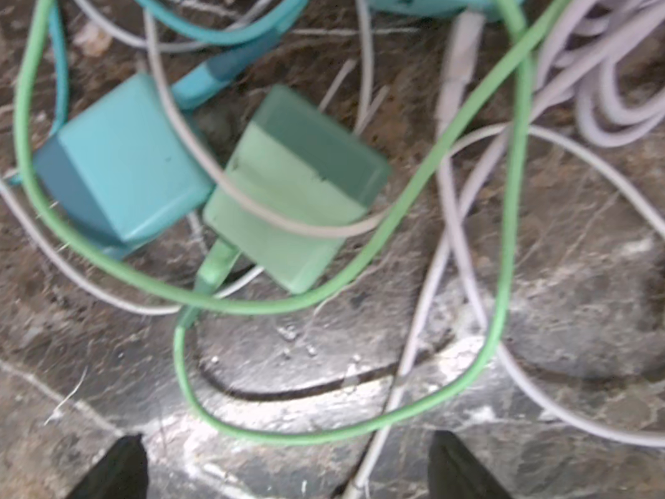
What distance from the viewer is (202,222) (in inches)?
5.85

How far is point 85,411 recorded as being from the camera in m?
0.170

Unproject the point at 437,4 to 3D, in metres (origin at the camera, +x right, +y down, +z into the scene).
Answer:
(0.028, -0.062, 0.113)

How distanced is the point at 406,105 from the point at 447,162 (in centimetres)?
2.4

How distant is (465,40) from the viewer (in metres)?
0.113

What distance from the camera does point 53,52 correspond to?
0.134 meters

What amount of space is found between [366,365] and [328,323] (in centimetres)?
2.0

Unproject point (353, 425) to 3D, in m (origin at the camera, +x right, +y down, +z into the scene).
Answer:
(0.006, 0.056, 0.151)

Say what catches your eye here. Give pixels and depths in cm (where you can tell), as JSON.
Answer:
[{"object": "mint green plug", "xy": [297, 190], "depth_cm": 11.6}, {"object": "green cable", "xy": [511, 156]}]

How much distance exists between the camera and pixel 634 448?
0.541 ft

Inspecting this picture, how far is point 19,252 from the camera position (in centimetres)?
15.3

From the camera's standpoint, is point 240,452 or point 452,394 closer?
point 452,394

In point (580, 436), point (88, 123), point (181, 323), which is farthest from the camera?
point (580, 436)

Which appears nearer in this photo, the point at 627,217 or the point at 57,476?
the point at 627,217

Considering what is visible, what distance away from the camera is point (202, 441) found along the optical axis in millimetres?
171

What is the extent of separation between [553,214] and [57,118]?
0.172 metres

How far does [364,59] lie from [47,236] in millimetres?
132

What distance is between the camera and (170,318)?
0.518ft
